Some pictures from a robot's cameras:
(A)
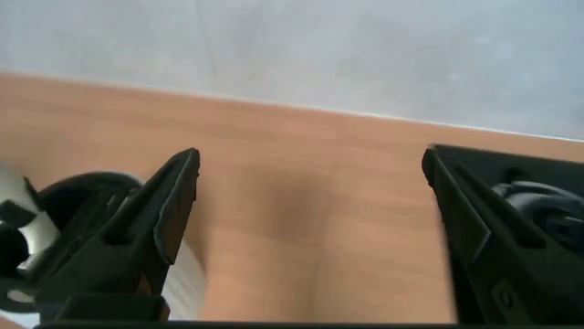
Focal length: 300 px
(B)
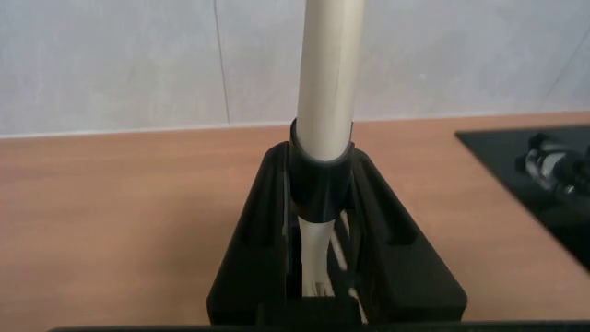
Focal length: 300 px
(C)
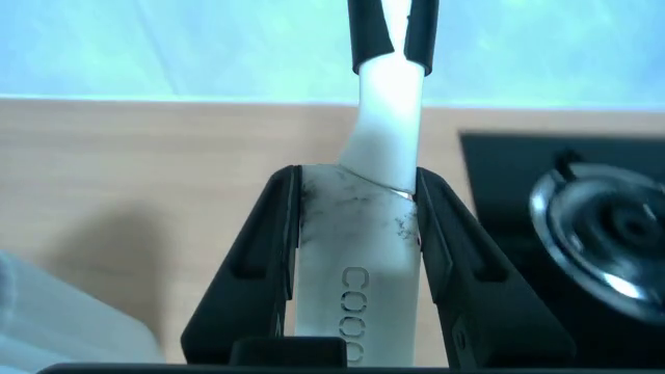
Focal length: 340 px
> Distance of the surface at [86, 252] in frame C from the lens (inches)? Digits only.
18.4
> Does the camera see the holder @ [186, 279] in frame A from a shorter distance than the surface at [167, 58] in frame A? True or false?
true
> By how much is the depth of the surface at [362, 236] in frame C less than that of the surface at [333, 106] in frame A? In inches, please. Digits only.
23.7
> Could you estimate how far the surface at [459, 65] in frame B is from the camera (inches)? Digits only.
27.8
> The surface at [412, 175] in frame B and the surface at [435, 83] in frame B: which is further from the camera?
surface at [435, 83] in frame B
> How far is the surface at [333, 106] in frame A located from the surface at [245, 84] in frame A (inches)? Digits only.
8.6
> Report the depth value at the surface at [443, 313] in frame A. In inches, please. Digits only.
16.6
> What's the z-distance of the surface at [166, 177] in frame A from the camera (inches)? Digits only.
3.9
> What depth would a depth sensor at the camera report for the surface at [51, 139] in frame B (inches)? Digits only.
22.9
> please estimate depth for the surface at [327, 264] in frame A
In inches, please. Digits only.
18.7
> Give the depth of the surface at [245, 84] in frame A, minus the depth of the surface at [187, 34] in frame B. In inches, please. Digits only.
6.5
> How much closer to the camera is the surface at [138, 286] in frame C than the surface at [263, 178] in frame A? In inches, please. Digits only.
7.0
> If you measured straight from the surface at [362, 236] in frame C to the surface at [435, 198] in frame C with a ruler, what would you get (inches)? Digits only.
1.1
